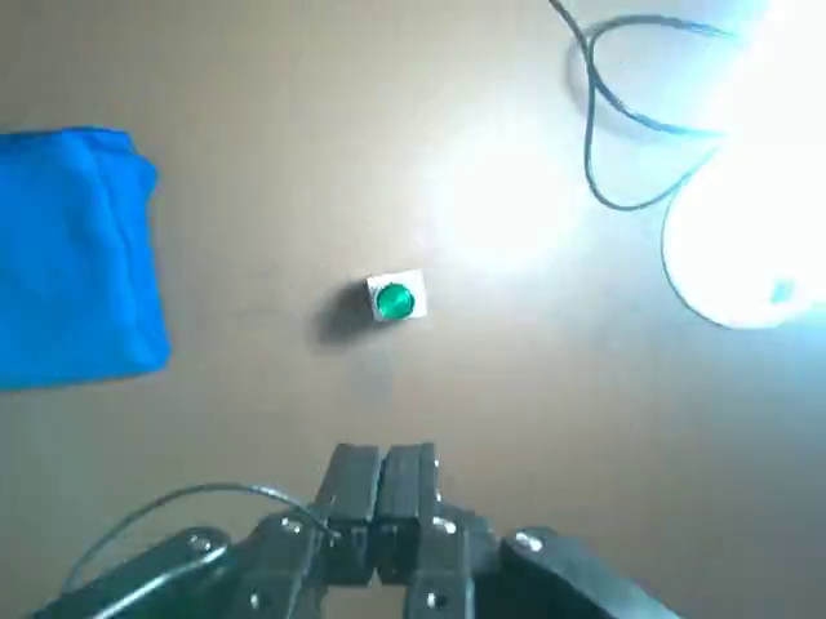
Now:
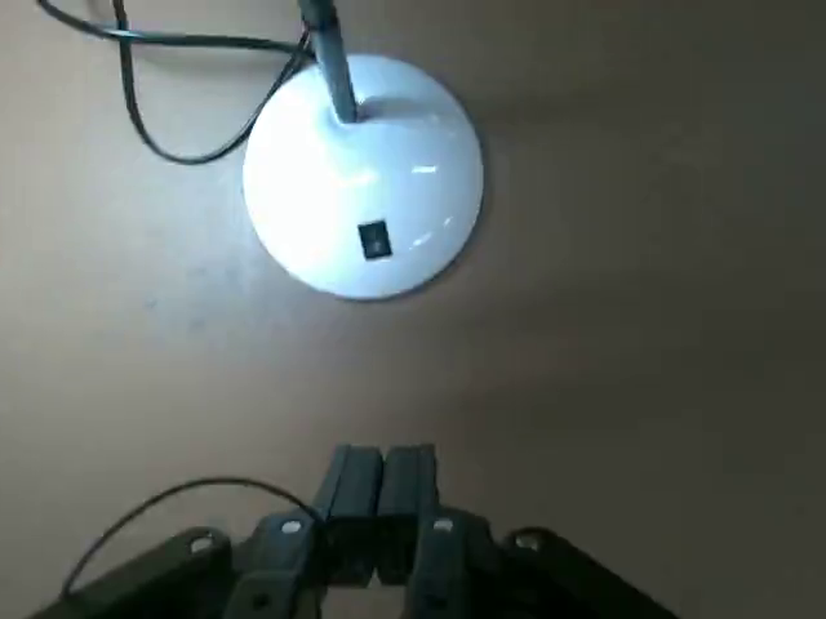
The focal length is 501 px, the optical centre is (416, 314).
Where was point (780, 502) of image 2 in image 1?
out of view
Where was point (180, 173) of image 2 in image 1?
[609, 215]
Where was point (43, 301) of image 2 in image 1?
[483, 306]
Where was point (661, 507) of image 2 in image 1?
out of view
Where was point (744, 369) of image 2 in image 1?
out of view
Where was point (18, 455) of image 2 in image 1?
[441, 425]
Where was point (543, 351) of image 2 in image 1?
out of view
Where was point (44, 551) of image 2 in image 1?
[447, 500]
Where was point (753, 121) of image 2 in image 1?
out of view
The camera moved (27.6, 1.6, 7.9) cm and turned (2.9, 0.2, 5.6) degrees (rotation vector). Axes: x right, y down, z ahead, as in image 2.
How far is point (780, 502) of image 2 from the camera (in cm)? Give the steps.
Same point in image 1: out of view, so can't triangulate
Estimated depth ~ 32.4 cm
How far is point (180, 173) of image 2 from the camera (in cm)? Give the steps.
Same point in image 1: (609, 215)
Lens distortion: small
Corrected for the turn = (609, 215) rotated by (-2.9, -0.2, -5.6) degrees = (596, 223)
Parallax in x = 596 - 180 = 416 px
Pixels from centre = 596 - 416 = 180 px
Depth = (focal length * move right - pixels from centre * move ahead) / parallax = (501 * 27.6 - 180 * 7.9) / 416 = (13827.6 - 1422) / 416 = 12405.6 / 416 = 29.8 cm
